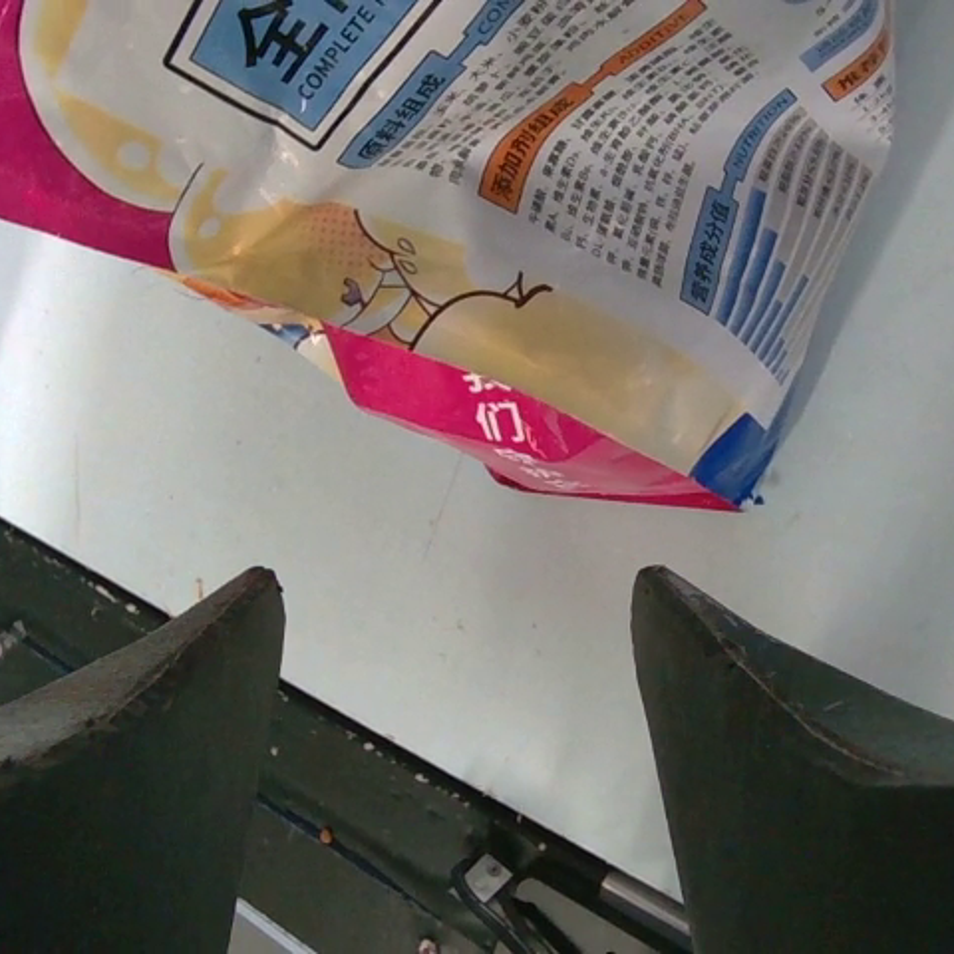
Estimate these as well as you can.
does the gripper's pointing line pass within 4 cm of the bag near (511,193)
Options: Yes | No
Yes
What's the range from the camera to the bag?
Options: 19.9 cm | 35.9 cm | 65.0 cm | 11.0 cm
19.9 cm
